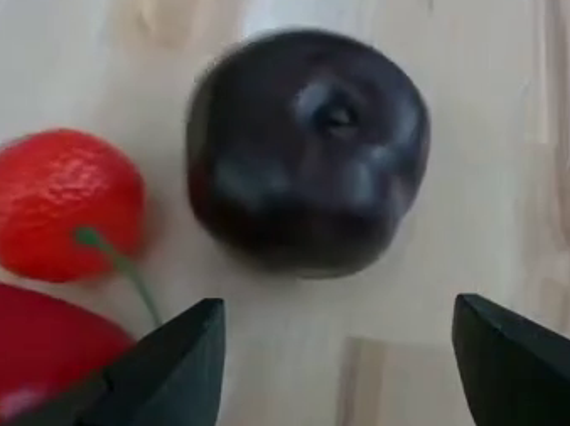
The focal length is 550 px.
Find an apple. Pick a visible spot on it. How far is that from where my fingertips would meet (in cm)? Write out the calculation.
Where the fingertips would meet: pixel (352, 328), depth ≈ 10.9 cm
Apple: pixel (307, 127), depth ≈ 11.2 cm
Forward = object depth - fingertip depth = 11.2 - 10.9 = 0.3 cm
Right of the fingertips ≈ -0.9 cm
Down from the fingertips ≈ -4.0 cm
Total distance = √(forward² + right² + down²) = √(0.3² + (-0.9)² + (-4.0)²) = 4.1 cm
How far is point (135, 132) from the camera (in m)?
0.163
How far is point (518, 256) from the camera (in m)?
0.152
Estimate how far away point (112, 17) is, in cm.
17.6
